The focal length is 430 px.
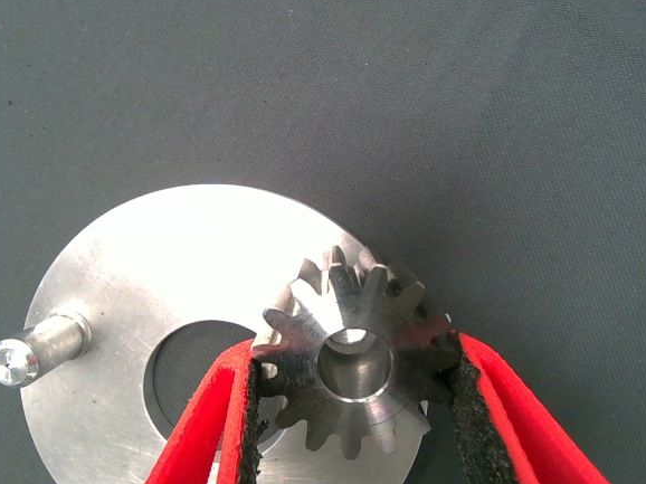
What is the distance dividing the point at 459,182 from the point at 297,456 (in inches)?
4.07

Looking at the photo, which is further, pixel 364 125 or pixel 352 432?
pixel 364 125

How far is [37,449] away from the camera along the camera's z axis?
0.14 metres

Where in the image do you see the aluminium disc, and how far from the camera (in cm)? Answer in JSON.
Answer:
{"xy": [122, 311], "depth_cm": 13.8}

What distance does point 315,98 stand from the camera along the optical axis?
0.13 metres

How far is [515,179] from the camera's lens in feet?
0.44

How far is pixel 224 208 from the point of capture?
0.439ft

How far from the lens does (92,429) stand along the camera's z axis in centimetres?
14.3

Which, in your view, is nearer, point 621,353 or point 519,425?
point 519,425

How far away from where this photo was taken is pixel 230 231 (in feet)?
0.44

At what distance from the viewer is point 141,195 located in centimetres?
13.7

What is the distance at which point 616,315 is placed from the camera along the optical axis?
0.14m

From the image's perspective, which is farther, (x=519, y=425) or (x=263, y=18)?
(x=263, y=18)

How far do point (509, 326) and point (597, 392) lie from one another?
38 millimetres

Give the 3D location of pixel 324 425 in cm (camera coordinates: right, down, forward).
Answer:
(0.0, 3.7, 8.6)

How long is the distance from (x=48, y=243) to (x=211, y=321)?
0.199 feet

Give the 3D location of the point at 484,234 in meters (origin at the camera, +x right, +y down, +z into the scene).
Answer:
(0.051, -0.002, 0.137)

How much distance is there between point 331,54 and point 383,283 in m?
0.08

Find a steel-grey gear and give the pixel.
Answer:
[349,356]
